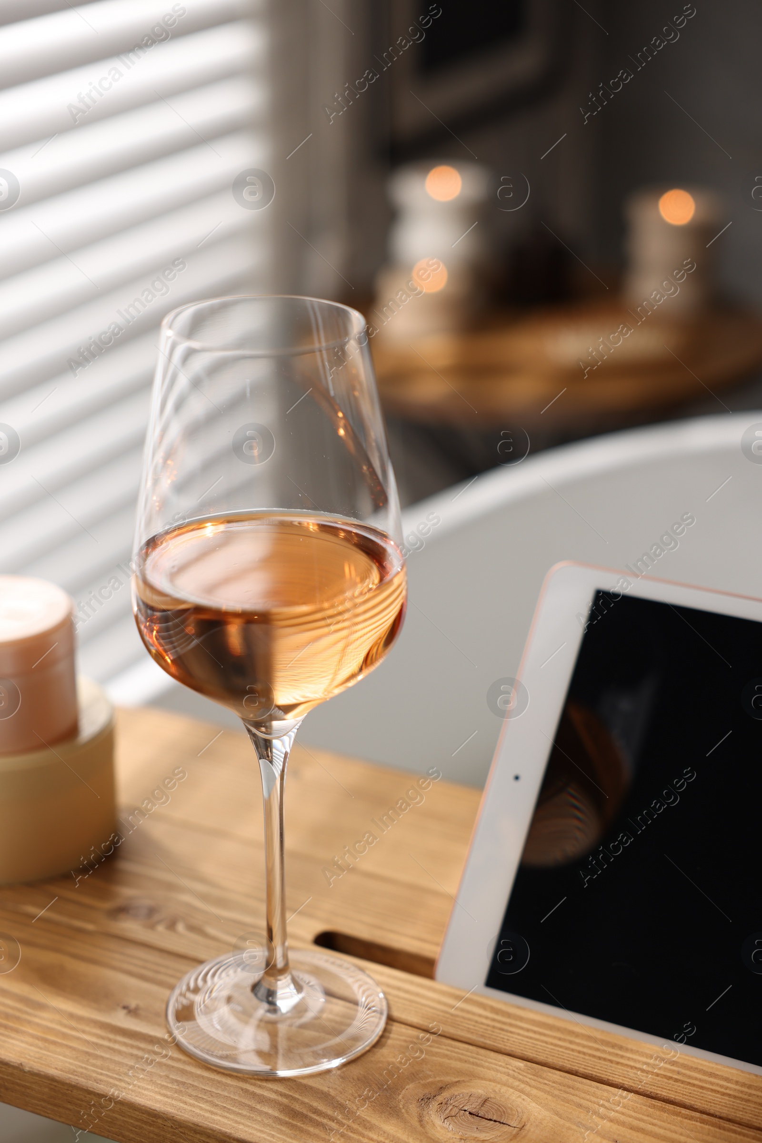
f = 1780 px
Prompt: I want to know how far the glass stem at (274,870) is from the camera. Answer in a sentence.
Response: The depth is 560 mm.

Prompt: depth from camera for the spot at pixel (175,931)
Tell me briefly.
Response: Roughly 606 mm.

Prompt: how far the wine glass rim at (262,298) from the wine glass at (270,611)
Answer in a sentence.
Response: The distance is about 100 mm.

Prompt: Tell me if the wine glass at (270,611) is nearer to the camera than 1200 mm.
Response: yes

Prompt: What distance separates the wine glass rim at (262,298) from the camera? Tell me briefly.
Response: Maybe 547 mm.

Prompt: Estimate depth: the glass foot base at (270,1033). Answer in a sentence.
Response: The glass foot base at (270,1033) sits about 557 mm away.

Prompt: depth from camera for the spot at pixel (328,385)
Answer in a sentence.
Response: It's 531 mm away.

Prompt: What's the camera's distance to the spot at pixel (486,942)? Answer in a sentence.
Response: The depth is 578 mm.

